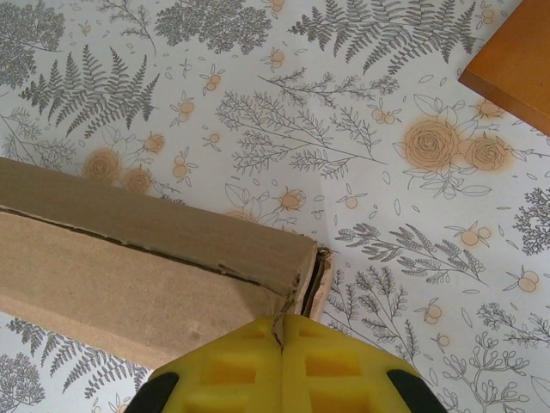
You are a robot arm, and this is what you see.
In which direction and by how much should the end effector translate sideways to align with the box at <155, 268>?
0.041 metres to the left, roughly.
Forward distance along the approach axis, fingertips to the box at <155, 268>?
That'd be 0.023 metres.
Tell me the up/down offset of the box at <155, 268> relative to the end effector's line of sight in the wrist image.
Around 0.006 metres up, I think.
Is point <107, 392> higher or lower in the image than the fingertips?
Point <107, 392> is lower in the image.
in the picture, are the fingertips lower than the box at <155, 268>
Yes.
